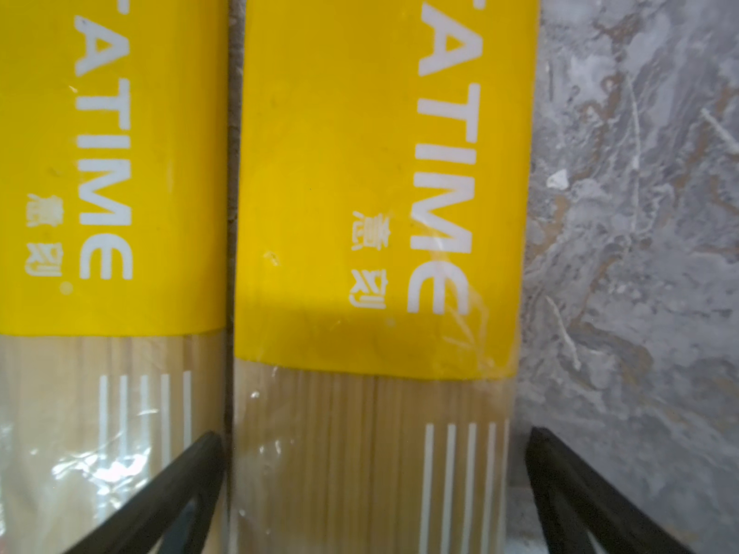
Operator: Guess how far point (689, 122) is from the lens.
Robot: 0.087 metres
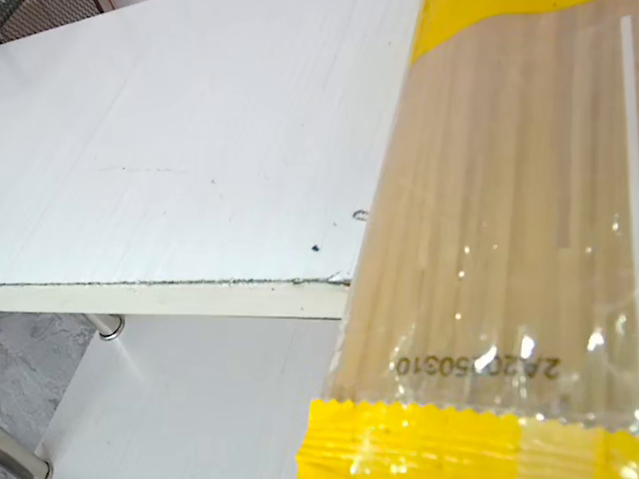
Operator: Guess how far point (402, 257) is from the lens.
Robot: 0.129 metres
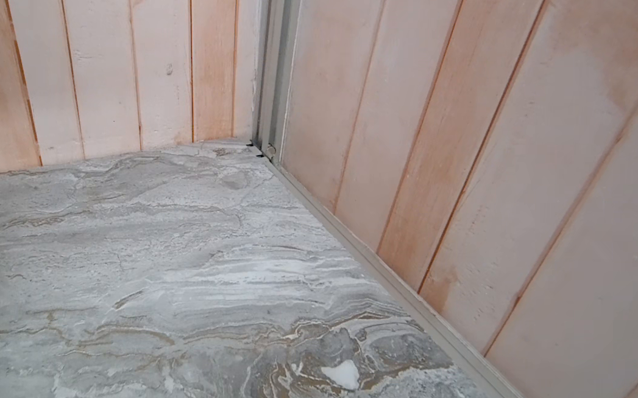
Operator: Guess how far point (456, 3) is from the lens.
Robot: 0.338 metres
